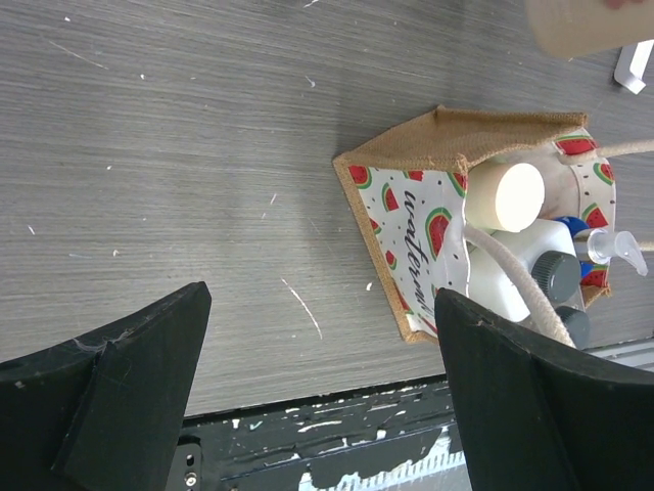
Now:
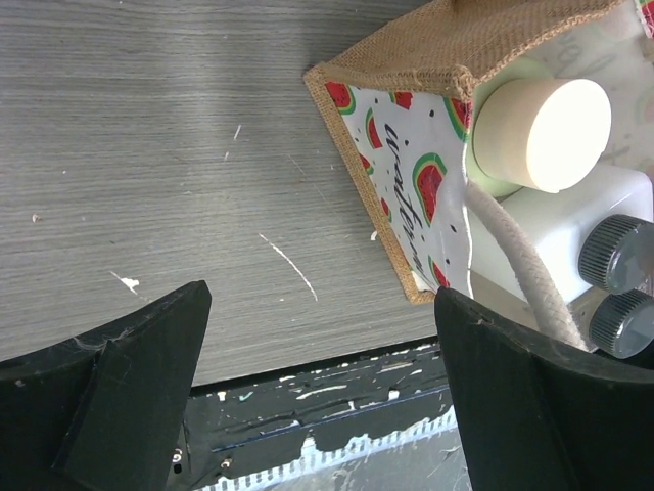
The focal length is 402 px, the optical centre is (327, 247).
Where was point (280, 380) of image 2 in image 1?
[286, 411]
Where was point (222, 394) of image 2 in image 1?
[236, 421]
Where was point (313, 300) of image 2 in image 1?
[318, 338]
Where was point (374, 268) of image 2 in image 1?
[368, 314]
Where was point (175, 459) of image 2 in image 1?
[189, 482]
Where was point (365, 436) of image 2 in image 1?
[355, 475]
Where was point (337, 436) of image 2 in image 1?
[331, 473]
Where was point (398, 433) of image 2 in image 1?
[384, 474]
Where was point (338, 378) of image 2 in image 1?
[335, 414]
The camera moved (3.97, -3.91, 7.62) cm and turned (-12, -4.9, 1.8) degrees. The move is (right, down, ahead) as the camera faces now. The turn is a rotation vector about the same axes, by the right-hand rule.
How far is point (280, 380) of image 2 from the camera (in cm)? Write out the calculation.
In image 1: (286, 411)
Lens distortion: small
With the camera's turn undone = (286, 411) rotated by (12, 4.9, -1.8) degrees = (326, 319)
Parallax in y = 319 − 380 = -61 px
Pixels from centre = 319 − 247 = 72 px
Depth = (focal length × move down − pixels from centre × move ahead) ÷ parallax = (402 × (-3.91) − 72 × 7.62) ÷ (-61) = (-1571.82 − 548.64) ÷ (-61) = -2120.46 ÷ (-61) = 34.8 cm
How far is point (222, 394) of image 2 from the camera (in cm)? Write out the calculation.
In image 1: (236, 421)
Lens distortion: small
With the camera's turn undone = (236, 421) rotated by (12, 4.9, -1.8) degrees = (280, 328)
Parallax in y = 328 − 394 = -66 px
Pixels from centre = 328 − 247 = 81 px
Depth = (focal length × move down − pixels from centre × move ahead) ÷ parallax = (402 × (-3.91) − 81 × 7.62) ÷ (-66) = (-1571.82 − 617.22) ÷ (-66) = -2189.04 ÷ (-66) = 33.2 cm
